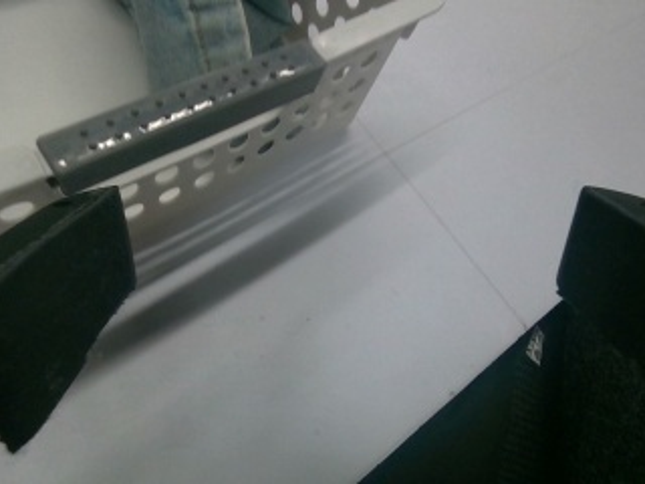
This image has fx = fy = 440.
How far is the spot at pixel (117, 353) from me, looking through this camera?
159 mm
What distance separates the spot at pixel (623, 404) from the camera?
208 mm
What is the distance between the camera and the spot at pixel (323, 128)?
200 mm
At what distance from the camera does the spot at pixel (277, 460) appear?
156 mm
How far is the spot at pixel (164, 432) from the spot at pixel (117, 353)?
33 mm
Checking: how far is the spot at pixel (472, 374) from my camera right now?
186 mm
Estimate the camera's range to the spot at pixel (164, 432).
152 mm
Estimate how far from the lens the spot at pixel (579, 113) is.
266 mm
